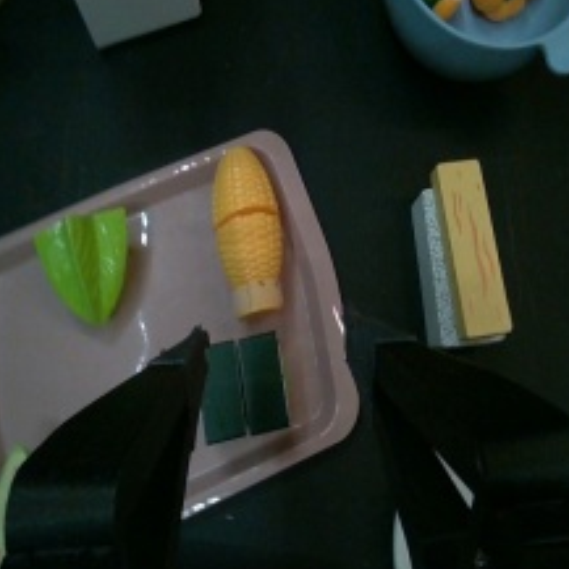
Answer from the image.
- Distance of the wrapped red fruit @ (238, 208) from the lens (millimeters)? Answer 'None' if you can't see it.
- None
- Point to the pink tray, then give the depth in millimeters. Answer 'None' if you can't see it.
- (11, 274), 248 millimetres
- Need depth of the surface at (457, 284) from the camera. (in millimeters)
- 233 millimetres.
